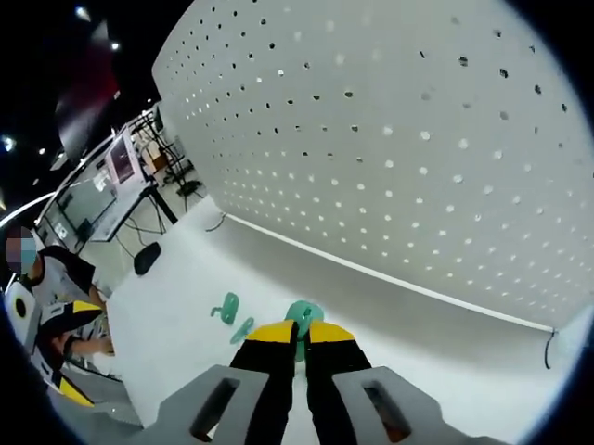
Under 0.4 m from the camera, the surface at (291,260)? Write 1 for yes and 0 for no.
1

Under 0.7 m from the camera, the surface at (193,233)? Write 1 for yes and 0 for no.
1

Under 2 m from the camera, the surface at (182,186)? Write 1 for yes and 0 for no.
0

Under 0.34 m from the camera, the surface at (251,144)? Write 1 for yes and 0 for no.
1

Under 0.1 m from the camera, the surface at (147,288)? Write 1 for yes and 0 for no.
0

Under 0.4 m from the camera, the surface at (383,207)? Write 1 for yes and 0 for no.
1

